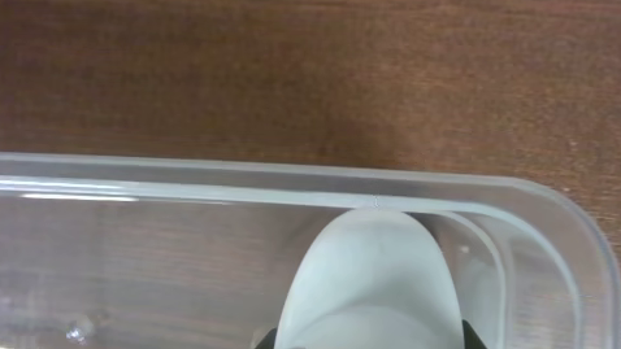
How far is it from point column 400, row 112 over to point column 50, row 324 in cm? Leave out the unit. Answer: 17
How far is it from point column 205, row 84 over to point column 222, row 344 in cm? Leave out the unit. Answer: 11
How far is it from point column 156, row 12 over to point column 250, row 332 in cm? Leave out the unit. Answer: 14
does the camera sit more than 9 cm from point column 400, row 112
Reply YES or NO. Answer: YES
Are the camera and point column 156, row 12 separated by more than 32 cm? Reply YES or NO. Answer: NO
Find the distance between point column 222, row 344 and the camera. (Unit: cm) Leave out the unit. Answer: 17
